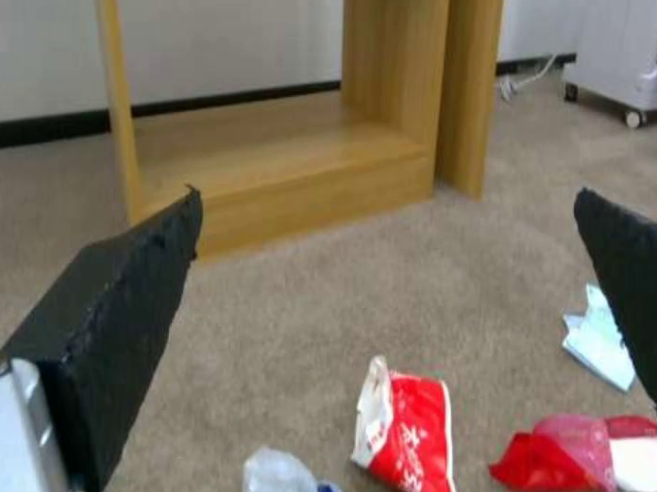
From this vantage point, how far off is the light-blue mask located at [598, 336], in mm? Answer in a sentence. I'd estimate 622 millimeters.
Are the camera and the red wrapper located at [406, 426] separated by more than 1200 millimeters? no
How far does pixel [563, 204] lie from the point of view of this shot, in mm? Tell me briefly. Looks like 963 millimeters.
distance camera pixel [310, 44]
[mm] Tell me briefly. Close to 1426 millimeters.
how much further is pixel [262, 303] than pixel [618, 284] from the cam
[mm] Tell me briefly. by 606 millimeters
